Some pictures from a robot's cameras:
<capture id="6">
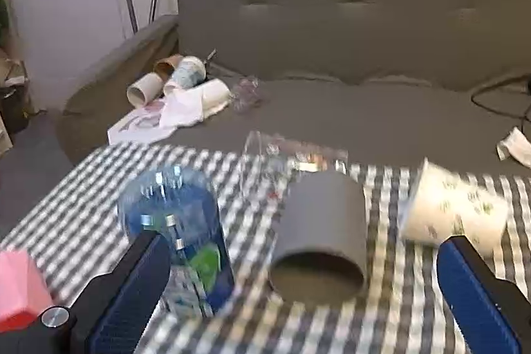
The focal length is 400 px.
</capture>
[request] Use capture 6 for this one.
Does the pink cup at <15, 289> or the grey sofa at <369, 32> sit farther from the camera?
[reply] the grey sofa
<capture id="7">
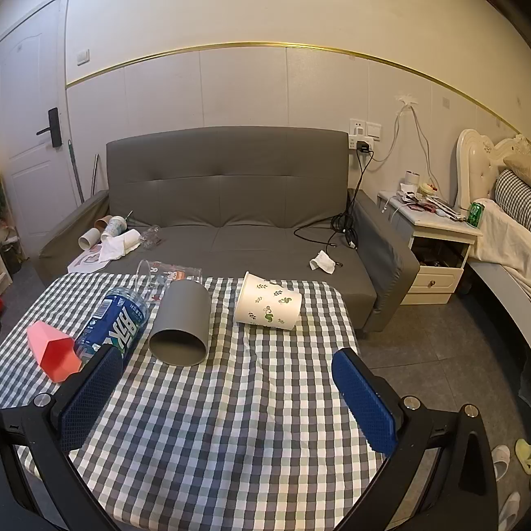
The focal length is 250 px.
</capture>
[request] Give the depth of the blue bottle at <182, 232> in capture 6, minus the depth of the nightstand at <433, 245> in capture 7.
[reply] -74.6 cm
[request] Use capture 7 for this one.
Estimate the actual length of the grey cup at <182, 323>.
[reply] approx. 11.4 cm
